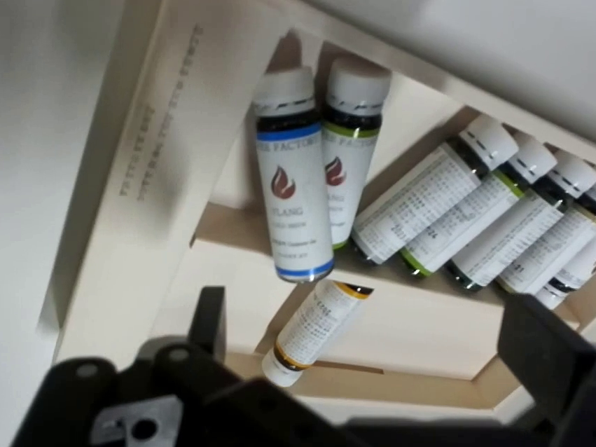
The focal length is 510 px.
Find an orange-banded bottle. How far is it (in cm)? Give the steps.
Pixel: (316, 324)
Opposite edges: (294, 313), (329, 341)
Span in the image = √((329 − 294)² + (341 − 313)²) = 45 px
Physical span ≈ 2.3 cm
Distance = focal length × physical span / span in the image = 510 × 2.3 / 45 = 26.1 cm
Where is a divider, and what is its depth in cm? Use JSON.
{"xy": [232, 225], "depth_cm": 21.9}
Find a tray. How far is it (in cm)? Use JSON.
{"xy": [120, 225], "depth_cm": 18.7}
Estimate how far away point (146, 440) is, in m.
0.12
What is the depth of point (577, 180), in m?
0.23
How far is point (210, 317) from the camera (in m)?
0.13
